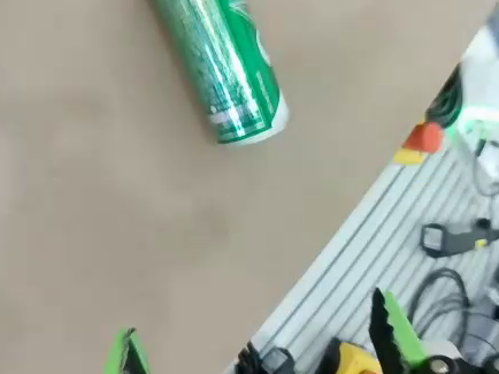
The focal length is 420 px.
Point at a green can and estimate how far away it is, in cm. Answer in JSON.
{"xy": [216, 37], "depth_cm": 23.5}
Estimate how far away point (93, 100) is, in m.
0.253
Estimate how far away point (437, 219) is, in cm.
62.7
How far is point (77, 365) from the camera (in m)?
0.272
